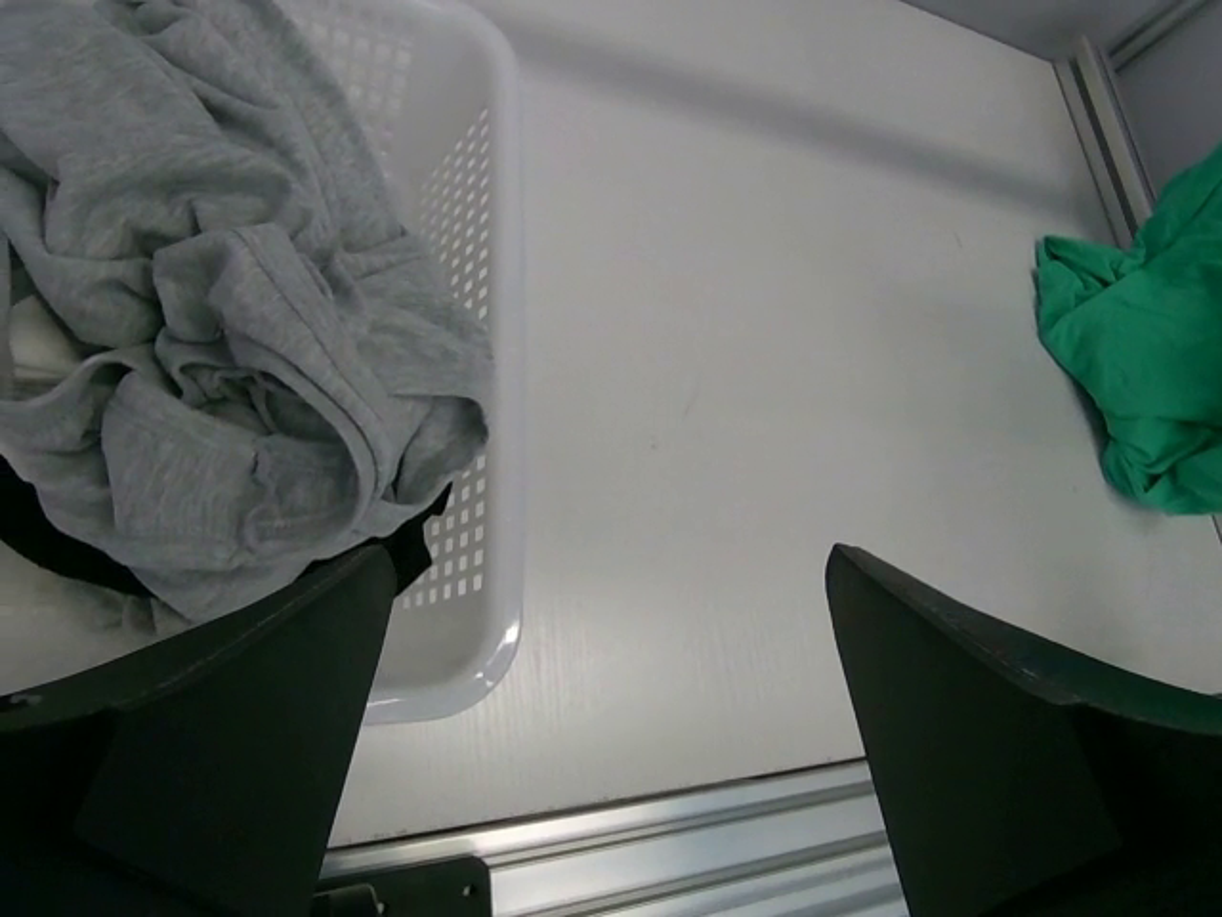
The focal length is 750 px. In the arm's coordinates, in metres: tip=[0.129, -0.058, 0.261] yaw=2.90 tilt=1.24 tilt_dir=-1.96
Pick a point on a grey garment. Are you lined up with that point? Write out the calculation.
Grey garment: at (239, 467)
Spot straight below the gripper: (431, 642)
Error right in the picture ≈ -0.079 m
Error up in the picture ≈ 0.050 m
Picture right, in the arm's axes = (cos(yaw), sin(yaw)) = (cos(2.90), sin(2.90)) = (-0.971, 0.239)
Picture up, in the arm's axes = (-sin(yaw), cos(yaw)) = (-0.239, -0.971)
Move = error right × picture right + error up × picture up = -0.079 × (-0.971, 0.239) + 0.050 × (-0.239, -0.971) = (0.065, -0.067) m
New position = tip + move = (0.129, -0.058) + (0.065, -0.067) = (0.194, -0.125) m
Distance to move = √(0.065² + (-0.067)²) = 0.093 m
Lined up (within 0.02 m)? 0.093 ≥ 0.02, so no
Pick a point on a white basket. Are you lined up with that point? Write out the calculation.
White basket: at (426, 71)
Spot straight below the gripper: (431, 642)
Error right in the picture ≈ -0.028 m
Error up in the picture ≈ 0.294 m
Picture right, in the arm's axes = (cos(yaw), sin(yaw)) = (cos(2.90), sin(2.90)) = (-0.971, 0.239)
Picture up, in the arm's axes = (-sin(yaw), cos(yaw)) = (-0.239, -0.971)
Move = error right × picture right + error up × picture up = -0.028 × (-0.971, 0.239) + 0.294 × (-0.239, -0.971) = (-0.043, -0.292) m
New position = tip + move = (0.129, -0.058) + (-0.043, -0.292) = (0.086, -0.350) m
Distance to move = √((-0.043)² + (-0.292)²) = 0.295 m
Lined up (within 0.02 m)? 0.295 ≥ 0.02, so no
